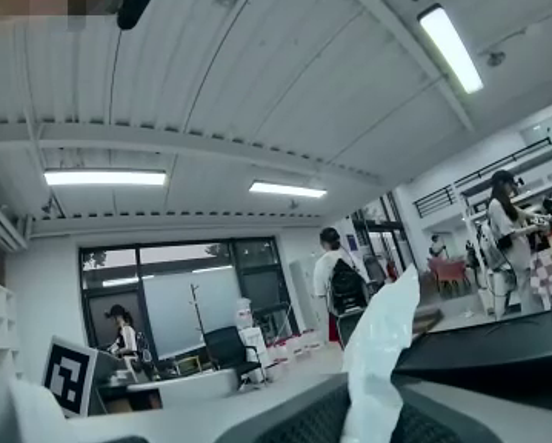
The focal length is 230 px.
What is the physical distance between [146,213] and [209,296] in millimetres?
1754

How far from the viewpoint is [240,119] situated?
247.7 cm

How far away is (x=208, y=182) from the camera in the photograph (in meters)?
3.469

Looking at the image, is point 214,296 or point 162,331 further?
point 214,296

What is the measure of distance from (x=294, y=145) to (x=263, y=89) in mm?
957

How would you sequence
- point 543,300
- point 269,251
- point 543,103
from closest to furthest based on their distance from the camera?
point 543,300 < point 543,103 < point 269,251

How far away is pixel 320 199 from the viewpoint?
15.461 ft

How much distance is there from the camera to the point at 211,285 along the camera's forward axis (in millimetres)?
4352

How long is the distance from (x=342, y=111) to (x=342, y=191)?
2180 mm

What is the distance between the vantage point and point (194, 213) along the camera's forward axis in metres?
4.211

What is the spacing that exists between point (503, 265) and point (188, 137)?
126.52 inches

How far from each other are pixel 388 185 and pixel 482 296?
2608 mm

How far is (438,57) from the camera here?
65.91 inches

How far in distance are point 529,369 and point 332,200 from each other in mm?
4908

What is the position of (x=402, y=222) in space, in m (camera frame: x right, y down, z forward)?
(3.517, -0.058, 5.936)

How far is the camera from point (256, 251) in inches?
197.56

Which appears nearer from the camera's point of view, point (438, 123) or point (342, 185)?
point (438, 123)

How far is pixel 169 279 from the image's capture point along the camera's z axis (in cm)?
408.9

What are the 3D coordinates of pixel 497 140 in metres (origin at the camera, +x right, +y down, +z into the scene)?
(6.644, -2.966, 5.074)

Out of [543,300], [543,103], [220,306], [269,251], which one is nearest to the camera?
[543,300]

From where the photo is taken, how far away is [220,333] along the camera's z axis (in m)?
3.252

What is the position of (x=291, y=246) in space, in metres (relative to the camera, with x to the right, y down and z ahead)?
(0.313, 0.536, 5.018)

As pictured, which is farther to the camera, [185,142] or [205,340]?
[205,340]
